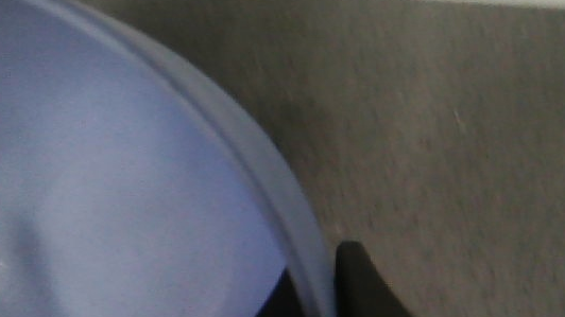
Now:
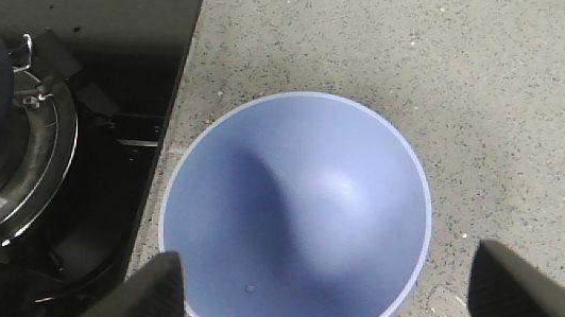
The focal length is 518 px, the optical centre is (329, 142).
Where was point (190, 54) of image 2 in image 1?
hidden
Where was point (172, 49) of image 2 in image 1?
hidden
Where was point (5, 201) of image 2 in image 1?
out of view
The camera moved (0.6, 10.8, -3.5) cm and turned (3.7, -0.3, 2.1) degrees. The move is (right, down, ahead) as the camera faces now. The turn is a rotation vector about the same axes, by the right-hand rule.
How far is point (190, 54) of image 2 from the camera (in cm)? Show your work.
In image 1: hidden, so can't triangulate
Depth by eye ≈ 42.4 cm
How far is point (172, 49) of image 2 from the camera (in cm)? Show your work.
In image 1: hidden, so can't triangulate
Depth by eye ≈ 42.2 cm
